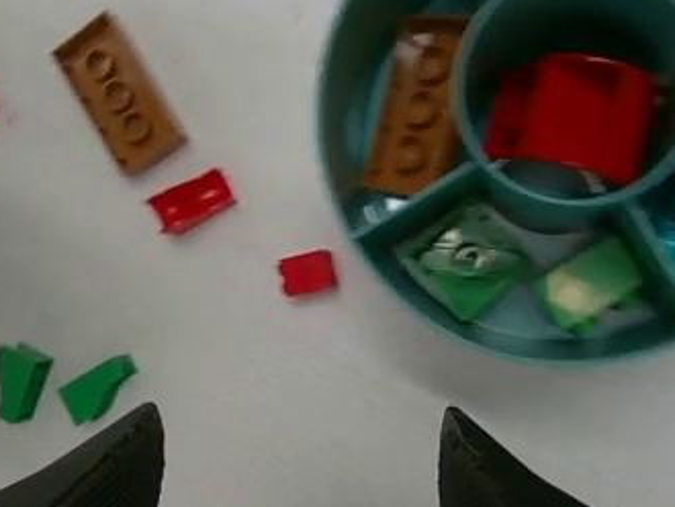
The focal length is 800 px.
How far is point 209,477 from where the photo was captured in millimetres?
347

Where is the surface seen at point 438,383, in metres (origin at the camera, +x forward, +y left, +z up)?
(0.328, -0.042, -0.054)

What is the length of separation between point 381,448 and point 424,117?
137 mm

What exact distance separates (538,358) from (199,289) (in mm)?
172

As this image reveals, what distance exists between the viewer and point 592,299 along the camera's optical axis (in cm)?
25.7

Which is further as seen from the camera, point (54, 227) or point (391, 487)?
point (54, 227)

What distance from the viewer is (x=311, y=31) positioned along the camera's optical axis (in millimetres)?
345

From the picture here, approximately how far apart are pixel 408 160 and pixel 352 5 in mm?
64

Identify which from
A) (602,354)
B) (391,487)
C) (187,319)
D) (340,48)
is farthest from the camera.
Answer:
(187,319)

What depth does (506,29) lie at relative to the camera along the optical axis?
22.7 cm

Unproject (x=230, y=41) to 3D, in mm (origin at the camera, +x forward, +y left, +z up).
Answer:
(353, 46, 90)

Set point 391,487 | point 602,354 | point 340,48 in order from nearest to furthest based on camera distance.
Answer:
1. point 602,354
2. point 340,48
3. point 391,487

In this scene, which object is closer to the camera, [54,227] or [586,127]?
[586,127]

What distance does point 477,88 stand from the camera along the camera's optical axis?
23.6 centimetres

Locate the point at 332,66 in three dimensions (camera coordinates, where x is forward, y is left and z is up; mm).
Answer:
(249, 2, 56)

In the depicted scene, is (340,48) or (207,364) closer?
(340,48)

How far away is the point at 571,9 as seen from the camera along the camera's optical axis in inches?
9.11

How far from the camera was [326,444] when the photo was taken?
337 millimetres

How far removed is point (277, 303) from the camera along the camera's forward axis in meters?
0.344

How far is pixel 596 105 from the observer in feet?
0.774

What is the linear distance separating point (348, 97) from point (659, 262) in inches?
4.35

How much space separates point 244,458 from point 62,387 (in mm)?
87

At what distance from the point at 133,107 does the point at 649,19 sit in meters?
0.217
